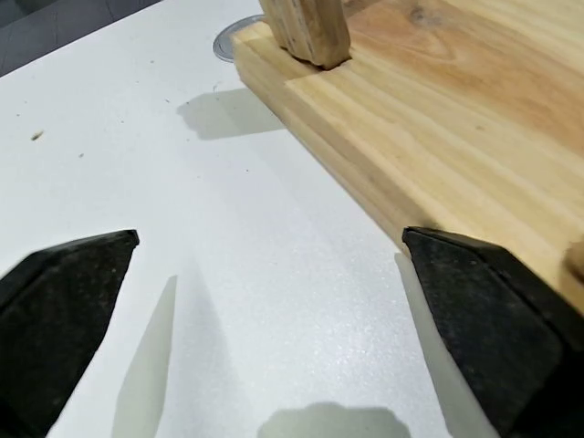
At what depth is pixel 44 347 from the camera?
2.40 inches

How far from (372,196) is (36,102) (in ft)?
1.042

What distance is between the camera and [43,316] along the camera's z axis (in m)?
0.061

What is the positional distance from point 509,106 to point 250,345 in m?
0.152

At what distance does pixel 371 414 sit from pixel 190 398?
0.210ft

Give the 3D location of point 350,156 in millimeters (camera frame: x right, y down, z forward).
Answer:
(30, -34, 130)

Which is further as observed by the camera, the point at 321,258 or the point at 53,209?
the point at 53,209

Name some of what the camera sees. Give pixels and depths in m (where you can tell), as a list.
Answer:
- small round metal disc (224, 44)
- seat board (438, 101): 0.131 m
- leg (307, 28): 0.142 m

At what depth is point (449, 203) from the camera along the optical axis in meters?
0.102

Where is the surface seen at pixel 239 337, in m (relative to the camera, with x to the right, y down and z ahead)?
(-0.019, 0.043, 0.110)

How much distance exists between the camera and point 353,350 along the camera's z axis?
0.101m

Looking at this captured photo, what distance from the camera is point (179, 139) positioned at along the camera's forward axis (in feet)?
0.621

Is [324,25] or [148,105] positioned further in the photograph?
[148,105]

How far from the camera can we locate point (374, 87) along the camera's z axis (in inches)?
5.65

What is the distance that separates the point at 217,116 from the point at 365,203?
12.8cm

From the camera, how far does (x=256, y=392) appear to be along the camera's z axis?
0.324 feet

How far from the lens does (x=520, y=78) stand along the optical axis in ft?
0.430

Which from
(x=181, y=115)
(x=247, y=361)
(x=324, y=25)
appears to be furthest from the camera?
(x=181, y=115)
